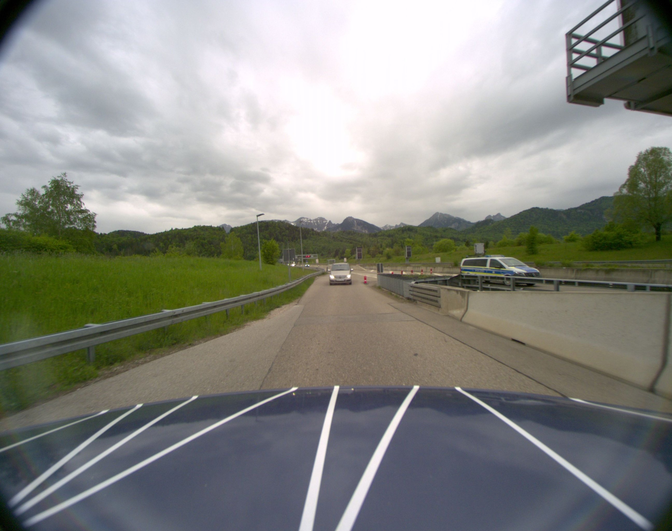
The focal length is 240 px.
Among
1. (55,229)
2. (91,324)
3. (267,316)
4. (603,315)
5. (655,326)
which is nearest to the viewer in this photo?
(655,326)

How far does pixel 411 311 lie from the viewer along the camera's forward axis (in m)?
8.56

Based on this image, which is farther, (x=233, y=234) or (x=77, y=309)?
(x=233, y=234)

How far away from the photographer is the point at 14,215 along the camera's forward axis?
2557 cm

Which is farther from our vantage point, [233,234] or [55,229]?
[233,234]

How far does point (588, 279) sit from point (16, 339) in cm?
2637

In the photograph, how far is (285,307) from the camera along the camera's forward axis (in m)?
10.6

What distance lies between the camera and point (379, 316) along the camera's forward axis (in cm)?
787

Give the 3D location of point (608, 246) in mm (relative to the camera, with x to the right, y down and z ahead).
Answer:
(40145, -3141, 34901)

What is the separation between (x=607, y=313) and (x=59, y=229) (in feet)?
138

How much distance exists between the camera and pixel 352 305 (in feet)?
33.5

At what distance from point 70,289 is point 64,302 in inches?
54.3

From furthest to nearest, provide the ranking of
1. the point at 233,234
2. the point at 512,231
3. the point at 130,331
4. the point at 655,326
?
the point at 512,231, the point at 233,234, the point at 130,331, the point at 655,326

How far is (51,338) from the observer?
471 cm

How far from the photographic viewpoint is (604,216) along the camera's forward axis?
36965 millimetres

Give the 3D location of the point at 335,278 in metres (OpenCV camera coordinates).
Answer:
(-0.12, 0.89, 19.90)

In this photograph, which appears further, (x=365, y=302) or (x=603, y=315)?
(x=365, y=302)

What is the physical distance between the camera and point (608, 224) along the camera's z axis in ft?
123

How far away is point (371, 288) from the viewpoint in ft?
56.3

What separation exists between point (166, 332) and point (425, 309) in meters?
7.76

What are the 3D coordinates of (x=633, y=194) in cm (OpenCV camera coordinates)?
(4190, -1043, 3337)

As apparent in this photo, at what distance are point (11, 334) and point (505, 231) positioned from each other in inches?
3214

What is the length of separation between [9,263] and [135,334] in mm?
9797
